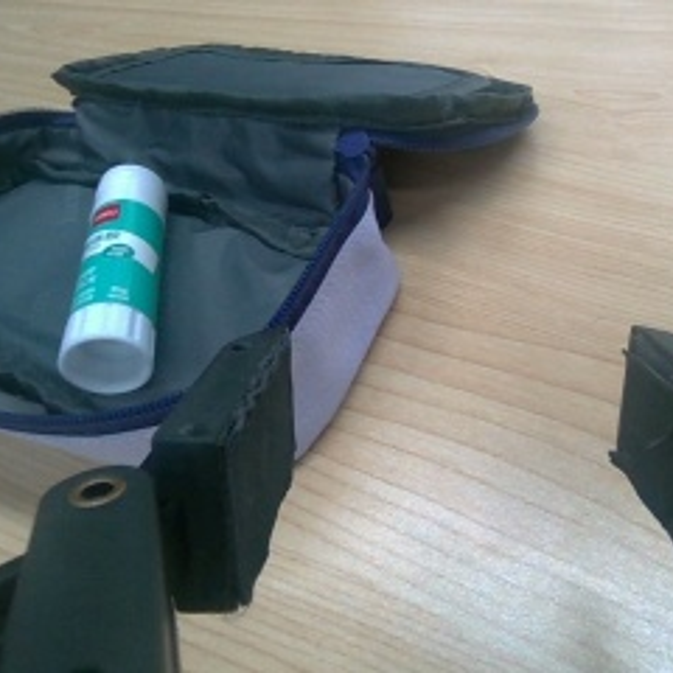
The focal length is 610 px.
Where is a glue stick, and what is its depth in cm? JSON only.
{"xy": [107, 346], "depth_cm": 17.2}
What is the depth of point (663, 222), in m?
0.21
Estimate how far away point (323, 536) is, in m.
0.16
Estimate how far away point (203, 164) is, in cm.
24.9
